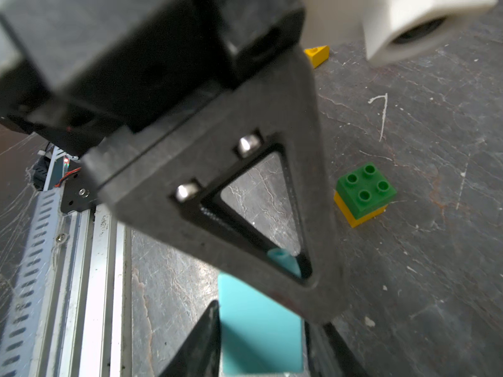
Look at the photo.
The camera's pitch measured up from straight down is 32°.
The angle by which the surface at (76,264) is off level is 3°.
